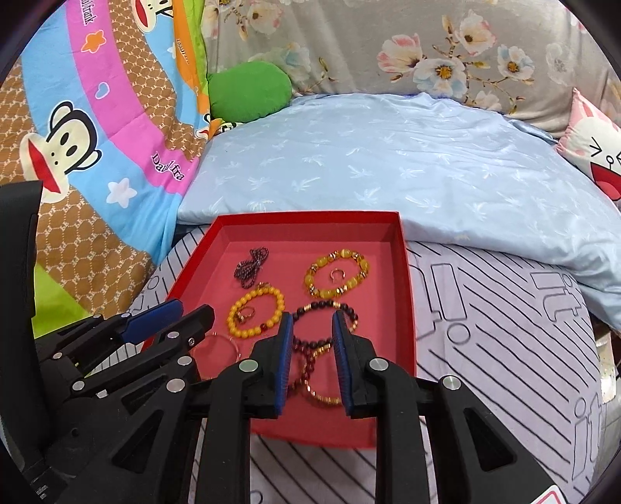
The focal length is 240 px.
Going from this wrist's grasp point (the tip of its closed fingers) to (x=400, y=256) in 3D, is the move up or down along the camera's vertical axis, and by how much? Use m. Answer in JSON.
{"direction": "up", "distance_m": 0.042}

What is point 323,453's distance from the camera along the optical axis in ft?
0.482

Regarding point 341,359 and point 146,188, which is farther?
point 146,188

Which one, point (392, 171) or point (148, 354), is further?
point (392, 171)

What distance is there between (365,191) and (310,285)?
160 millimetres

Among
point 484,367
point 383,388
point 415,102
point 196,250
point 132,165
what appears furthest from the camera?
point 415,102

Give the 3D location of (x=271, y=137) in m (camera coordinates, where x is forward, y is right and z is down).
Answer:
(0.552, -0.102, -0.314)

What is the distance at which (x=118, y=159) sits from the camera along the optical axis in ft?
1.087

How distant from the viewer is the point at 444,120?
0.562m

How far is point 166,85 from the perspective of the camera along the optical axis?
412 millimetres

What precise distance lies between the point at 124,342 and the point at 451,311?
0.928 feet

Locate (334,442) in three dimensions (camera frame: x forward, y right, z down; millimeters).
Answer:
(153, 18, 146)

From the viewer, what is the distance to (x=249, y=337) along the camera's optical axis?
23.3cm

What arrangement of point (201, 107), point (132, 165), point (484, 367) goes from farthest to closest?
point (201, 107) > point (132, 165) > point (484, 367)

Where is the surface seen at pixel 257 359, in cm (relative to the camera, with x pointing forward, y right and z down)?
(8.6, -2.1, 3.8)

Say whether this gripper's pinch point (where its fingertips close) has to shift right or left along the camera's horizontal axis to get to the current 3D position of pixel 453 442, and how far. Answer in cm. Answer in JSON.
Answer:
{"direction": "right", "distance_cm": 3.7}

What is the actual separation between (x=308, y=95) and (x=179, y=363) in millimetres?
1064

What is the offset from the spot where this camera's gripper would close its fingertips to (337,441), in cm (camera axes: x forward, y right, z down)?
(2.4, 2.0, 10.9)

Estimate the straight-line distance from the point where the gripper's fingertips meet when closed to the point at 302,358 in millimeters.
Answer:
99

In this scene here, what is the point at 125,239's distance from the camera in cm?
33.8

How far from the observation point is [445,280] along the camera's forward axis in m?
0.244

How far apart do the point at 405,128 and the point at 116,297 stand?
2.333 ft

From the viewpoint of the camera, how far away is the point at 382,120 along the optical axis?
0.570 metres

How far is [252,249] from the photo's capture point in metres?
0.312

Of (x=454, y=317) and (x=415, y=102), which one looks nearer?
(x=454, y=317)

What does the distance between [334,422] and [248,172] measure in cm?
41.2

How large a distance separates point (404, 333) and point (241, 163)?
1.428ft
